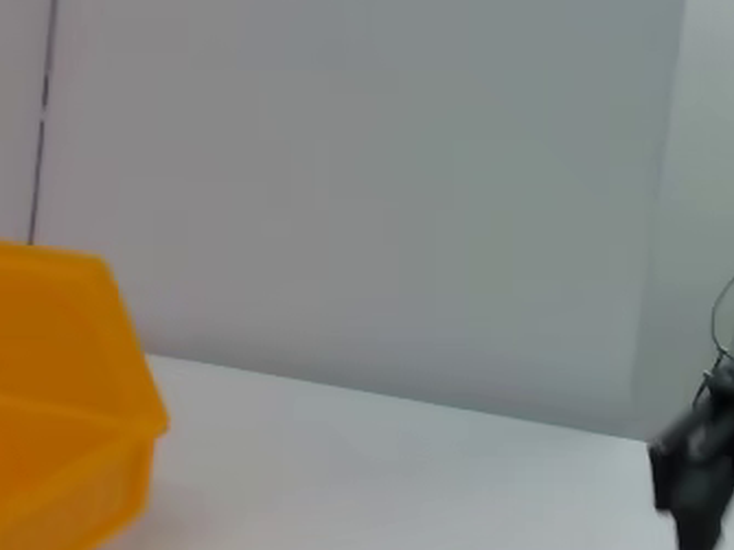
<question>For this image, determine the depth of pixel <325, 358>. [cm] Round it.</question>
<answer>87</answer>
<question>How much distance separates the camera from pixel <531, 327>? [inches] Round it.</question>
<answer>33</answer>
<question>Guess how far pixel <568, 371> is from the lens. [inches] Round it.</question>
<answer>33</answer>
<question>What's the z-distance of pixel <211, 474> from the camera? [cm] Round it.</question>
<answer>67</answer>
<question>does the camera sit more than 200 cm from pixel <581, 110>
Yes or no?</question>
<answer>no</answer>
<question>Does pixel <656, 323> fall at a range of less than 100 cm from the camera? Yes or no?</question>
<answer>no</answer>
